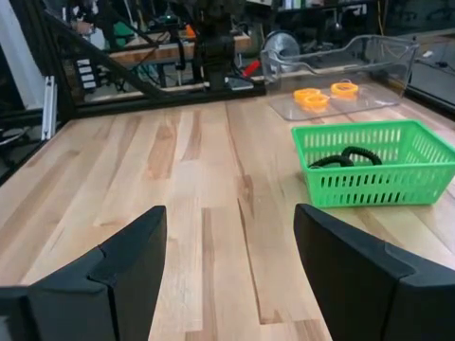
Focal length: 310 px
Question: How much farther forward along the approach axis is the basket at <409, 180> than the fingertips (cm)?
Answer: 18 centimetres

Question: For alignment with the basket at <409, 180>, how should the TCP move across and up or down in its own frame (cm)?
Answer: 19 centimetres right; 6 centimetres down

